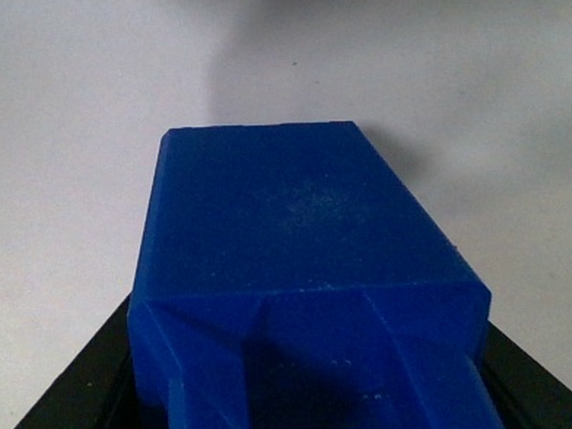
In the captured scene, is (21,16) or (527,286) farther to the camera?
(527,286)

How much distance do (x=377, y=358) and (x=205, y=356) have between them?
0.072ft

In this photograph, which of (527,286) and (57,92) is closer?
(57,92)

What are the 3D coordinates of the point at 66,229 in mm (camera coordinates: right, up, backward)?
(-62, -4, -159)

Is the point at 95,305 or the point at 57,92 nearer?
the point at 57,92

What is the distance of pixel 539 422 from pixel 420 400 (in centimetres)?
1.6

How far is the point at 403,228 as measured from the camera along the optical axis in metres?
0.09

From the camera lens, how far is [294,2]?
14.3 centimetres

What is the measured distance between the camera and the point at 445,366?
71mm

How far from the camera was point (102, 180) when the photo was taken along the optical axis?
155 millimetres

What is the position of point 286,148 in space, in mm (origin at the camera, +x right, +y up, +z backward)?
(0, 13, -112)

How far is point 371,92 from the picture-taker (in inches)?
6.13

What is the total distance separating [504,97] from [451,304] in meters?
0.10

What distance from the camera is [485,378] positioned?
0.258ft

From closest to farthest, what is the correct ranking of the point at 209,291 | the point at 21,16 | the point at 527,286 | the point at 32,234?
the point at 209,291, the point at 21,16, the point at 32,234, the point at 527,286

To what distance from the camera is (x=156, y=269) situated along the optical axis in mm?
74

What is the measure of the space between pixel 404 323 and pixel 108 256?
0.11m

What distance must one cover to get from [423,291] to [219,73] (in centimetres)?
9.4

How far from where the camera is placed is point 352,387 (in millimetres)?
76

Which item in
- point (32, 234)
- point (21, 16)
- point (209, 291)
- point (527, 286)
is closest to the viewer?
point (209, 291)

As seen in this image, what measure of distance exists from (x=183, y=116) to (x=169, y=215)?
7.0 cm

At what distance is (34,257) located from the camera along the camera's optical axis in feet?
0.53

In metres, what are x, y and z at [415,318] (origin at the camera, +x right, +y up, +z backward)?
(0.016, -0.013, -0.074)
